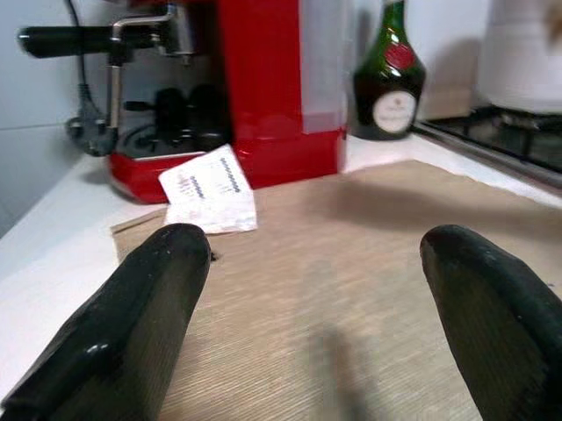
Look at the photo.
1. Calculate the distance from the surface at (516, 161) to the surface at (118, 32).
41.3 cm or so.
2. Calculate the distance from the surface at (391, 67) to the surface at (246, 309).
39.2 cm or so.
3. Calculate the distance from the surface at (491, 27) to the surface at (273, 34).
30.1 cm or so.
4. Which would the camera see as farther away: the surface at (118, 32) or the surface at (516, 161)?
The surface at (516, 161), it's more distant.
